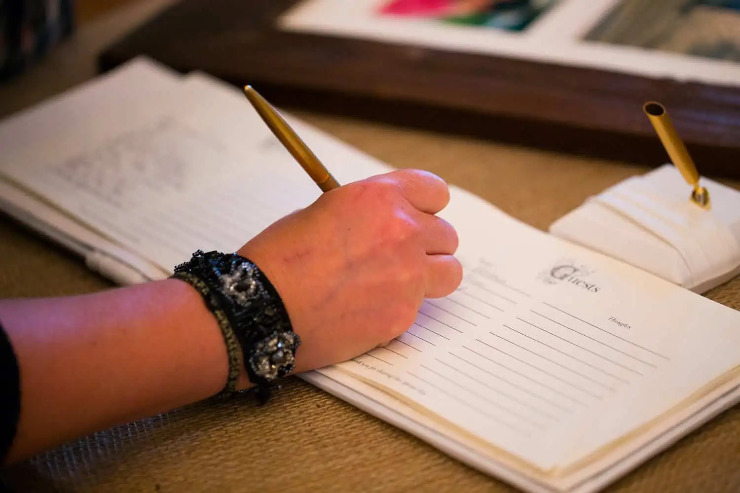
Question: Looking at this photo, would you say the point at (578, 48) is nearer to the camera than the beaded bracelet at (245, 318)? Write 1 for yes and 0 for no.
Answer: 0

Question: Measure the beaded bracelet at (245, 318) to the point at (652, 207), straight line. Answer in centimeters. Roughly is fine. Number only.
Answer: 22

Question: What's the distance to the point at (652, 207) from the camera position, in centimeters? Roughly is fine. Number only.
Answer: 58

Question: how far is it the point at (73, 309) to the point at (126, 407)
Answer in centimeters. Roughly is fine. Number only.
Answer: 4

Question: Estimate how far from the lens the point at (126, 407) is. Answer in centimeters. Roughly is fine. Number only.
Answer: 47

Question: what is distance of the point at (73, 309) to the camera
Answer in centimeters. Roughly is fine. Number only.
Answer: 48

